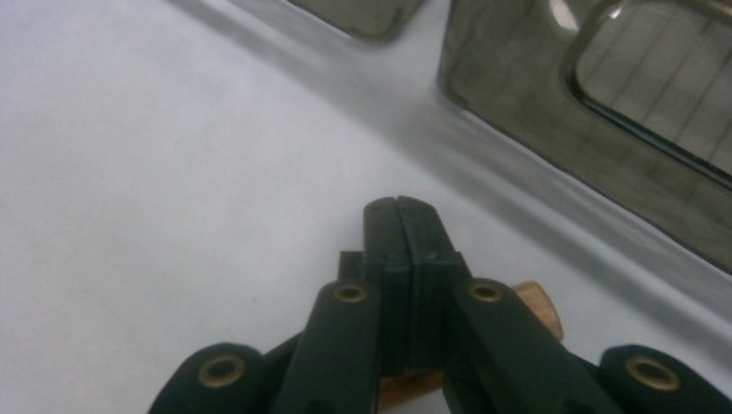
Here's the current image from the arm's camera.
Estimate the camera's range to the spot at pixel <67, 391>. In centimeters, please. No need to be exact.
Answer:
11 centimeters
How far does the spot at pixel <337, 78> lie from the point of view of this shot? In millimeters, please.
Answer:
133 millimeters
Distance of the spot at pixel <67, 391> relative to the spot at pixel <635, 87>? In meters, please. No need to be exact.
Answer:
0.16 meters
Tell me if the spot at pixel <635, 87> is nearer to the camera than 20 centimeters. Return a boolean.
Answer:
True
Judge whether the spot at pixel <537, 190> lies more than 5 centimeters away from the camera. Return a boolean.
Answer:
True
